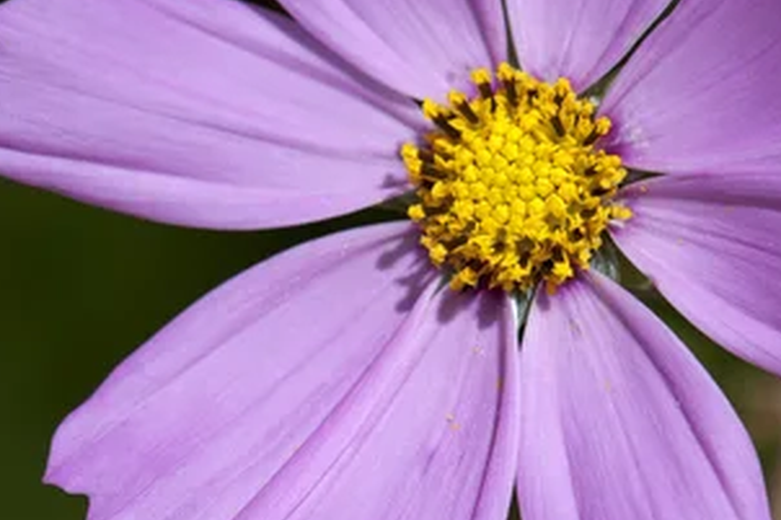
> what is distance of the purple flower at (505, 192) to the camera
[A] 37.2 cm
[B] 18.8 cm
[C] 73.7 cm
[B]
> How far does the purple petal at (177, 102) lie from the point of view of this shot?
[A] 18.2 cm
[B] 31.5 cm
[A]
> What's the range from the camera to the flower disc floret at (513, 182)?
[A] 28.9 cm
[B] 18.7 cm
[B]
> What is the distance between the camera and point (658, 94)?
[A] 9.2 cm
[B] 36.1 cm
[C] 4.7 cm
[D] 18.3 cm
[D]
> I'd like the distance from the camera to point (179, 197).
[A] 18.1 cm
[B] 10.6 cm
[A]
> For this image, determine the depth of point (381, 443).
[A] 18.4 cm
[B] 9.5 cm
[A]
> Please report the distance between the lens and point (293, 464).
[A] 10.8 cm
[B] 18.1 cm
[B]
